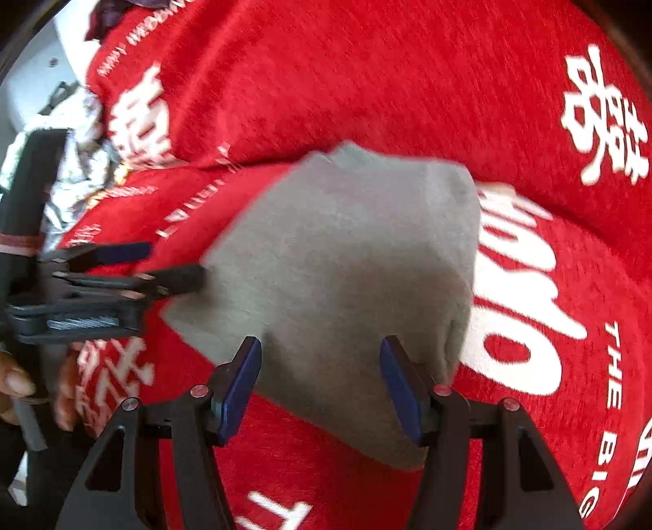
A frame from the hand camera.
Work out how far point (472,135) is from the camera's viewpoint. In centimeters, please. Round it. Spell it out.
twenty-three centimetres
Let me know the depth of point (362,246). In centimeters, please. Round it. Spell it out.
eighteen centimetres
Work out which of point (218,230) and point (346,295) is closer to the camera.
point (346,295)
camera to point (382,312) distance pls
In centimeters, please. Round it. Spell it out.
sixteen centimetres
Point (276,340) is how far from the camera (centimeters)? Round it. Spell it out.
fifteen centimetres
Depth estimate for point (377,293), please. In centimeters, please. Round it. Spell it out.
sixteen centimetres
